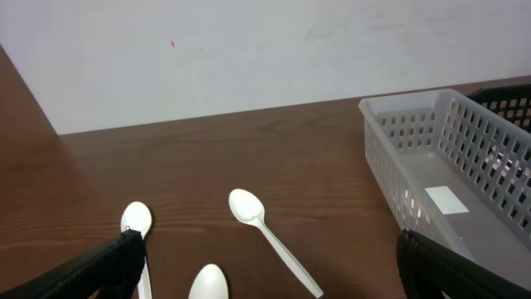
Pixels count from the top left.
Tell the distance of the fingers tips to the white plastic spoon at (211, 282). -> Estimated at 7.7 inches.
how much left or right till im lined up with the black basket at (506, 100) -> Roughly 12.2 inches right for the black basket at (506, 100).
How much approach distance remains between the fingertips and the black basket at (506, 100)? -> 10.6 inches ahead.
